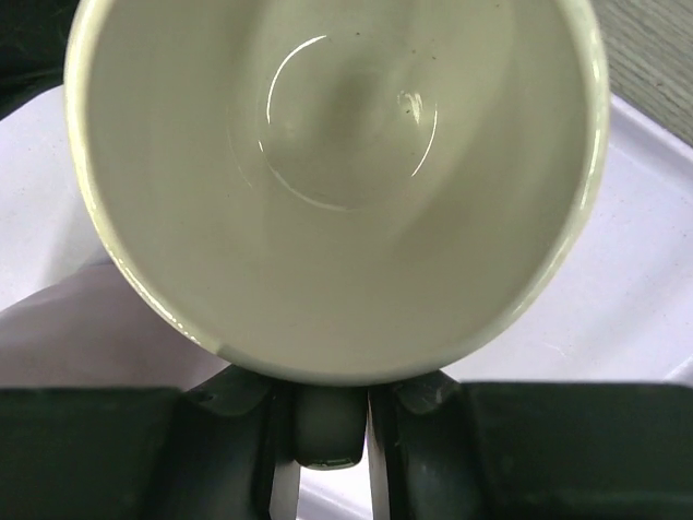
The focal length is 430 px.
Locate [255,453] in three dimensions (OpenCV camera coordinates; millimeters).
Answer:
(-13, 28, 62)

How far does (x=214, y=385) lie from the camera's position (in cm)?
8.0

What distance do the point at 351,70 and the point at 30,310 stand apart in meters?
0.120

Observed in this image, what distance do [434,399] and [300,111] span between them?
96 millimetres

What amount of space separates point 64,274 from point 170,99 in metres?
0.129

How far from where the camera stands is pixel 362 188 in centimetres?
13.3

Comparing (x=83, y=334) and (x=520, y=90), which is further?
(x=83, y=334)

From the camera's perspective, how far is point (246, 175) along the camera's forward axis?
116mm

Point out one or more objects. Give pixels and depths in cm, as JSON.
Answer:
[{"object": "cream cup", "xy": [336, 196], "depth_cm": 13.4}]

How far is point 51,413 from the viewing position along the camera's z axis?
0.105 feet

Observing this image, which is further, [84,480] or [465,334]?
[465,334]

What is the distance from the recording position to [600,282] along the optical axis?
15.8 centimetres

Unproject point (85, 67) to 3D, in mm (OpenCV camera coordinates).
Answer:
(-38, -28, 61)

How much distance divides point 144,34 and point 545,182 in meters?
0.074

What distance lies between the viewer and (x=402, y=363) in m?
0.077

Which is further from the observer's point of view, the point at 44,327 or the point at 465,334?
the point at 44,327

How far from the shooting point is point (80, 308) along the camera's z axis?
13.1 centimetres

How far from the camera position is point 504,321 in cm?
7.4
